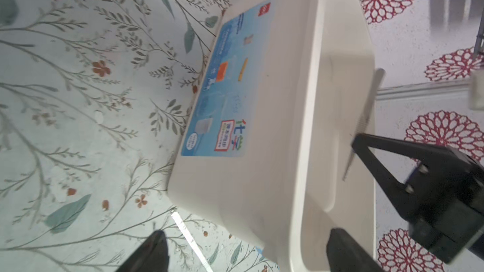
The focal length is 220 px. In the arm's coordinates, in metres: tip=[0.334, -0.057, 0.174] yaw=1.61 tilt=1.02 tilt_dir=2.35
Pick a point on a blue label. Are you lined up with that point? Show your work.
Blue label: at (222, 120)
Going straight down, the gripper lands at: (100, 194)
Gap right in the image ≈ 0.077 m
Gap up in the image ≈ 0.063 m
Image right, in the arm's axes = (cos(yaw), sin(yaw)) = (cos(1.61), sin(1.61)) = (-0.039, 0.999)
Image up, in the arm's axes = (-sin(yaw), cos(yaw)) = (-0.999, -0.039)
Move = gap right × image right + gap up × image up = 0.077 × (-0.039, 0.999) + 0.063 × (-0.999, -0.039) = (-0.066, 0.074) m
Target = tip + move = (0.334, -0.057) + (-0.066, 0.074) = (0.268, 0.017) m
Length of the move = √((-0.066)² + 0.074²) = 0.099 m
Lined up (within 0.02 m)? 0.099 ≥ 0.02, so no
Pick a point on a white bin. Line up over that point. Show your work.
White bin: at (291, 83)
Going straight down, the gripper lands at: (100, 194)
Gap right in the image ≈ 0.077 m
Gap up in the image ≈ 0.085 m
Image right, in the arm's axes = (cos(yaw), sin(yaw)) = (cos(1.61), sin(1.61)) = (-0.039, 0.999)
Image up, in the arm's axes = (-sin(yaw), cos(yaw)) = (-0.999, -0.039)
Move = gap right × image right + gap up × image up = 0.077 × (-0.039, 0.999) + 0.085 × (-0.999, -0.039) = (-0.088, 0.074) m
Target = tip + move = (0.334, -0.057) + (-0.088, 0.074) = (0.246, 0.017) m
Length of the move = √((-0.088)² + 0.074²) = 0.115 m
Already lined up (within 0.02 m)? 0.115 ≥ 0.02, so no
